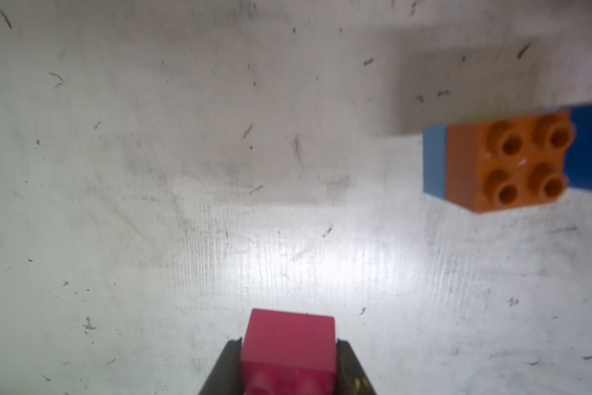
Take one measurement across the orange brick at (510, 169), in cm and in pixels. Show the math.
Physical size ≈ 3.4 cm
Edge pixels: (504, 119), (515, 207)
Size in the image = √((515 - 504)² + (207 - 119)²) = 89 px
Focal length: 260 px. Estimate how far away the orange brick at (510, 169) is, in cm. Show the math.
Distance from the camera = focal length × physical size / size in the image = 260 × 3.4 / 89 = 9.9 cm
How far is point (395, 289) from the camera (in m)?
0.20
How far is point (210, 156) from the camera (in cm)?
17.6
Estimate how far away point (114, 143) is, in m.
0.18
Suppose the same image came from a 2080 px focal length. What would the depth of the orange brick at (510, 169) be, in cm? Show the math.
Distance from the camera = focal length × physical size / size in the image = 2080 × 3.4 / 89 = 79.5 cm
